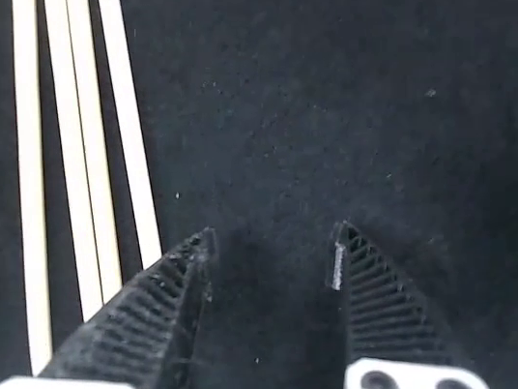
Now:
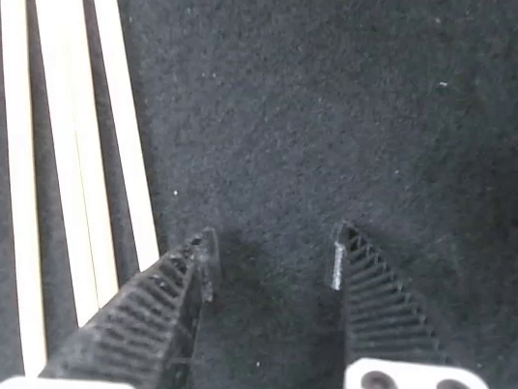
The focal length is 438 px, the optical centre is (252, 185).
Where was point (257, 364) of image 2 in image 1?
[256, 361]
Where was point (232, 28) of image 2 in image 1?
[231, 40]
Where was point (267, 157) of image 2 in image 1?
[265, 161]
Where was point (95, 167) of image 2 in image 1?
[101, 171]
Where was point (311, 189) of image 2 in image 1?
[307, 192]
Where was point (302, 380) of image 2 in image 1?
[299, 378]
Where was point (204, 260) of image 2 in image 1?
[204, 261]
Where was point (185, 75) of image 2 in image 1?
[187, 84]
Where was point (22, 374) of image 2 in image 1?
[26, 370]
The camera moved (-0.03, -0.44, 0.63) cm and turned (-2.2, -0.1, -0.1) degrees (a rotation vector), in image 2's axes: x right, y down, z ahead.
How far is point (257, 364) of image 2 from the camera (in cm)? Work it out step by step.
Match in image 1: (256, 361)
Lens distortion: small
Without the rotation = (256, 361) rotated by (2.2, 0.1, 0.1) degrees = (256, 342)
Disparity in y = 342 - 364 = -22 px
Pixels from centre = 342 - 185 = 157 px
Depth = (focal length × move down - pixels from centre × move ahead) / disparity = (438 × (-0.44) - 157 × 0.63) / (-22) = (-192.72 - 98.91) / (-22) = -291.63 / (-22) = 13.3 cm
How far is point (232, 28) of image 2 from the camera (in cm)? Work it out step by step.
Match in image 1: (231, 40)
Lens distortion: small
Without the rotation = (231, 40) rotated by (2.2, 0.1, 0.1) degrees = (232, 21)
Disparity in y = 21 - 28 = -7 px, too small to triangulate
Depth by eye ≈ 13.1 cm
